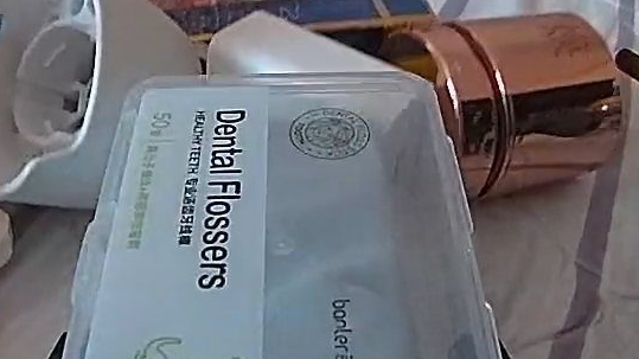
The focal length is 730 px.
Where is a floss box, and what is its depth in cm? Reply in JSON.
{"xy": [278, 316], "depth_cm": 9.7}
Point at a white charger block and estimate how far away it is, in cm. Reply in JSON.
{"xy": [289, 50], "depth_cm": 16.7}
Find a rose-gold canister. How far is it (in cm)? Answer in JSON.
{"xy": [532, 103], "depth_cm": 16.3}
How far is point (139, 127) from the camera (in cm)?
12.5
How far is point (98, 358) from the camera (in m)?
0.093
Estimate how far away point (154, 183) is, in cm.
11.5
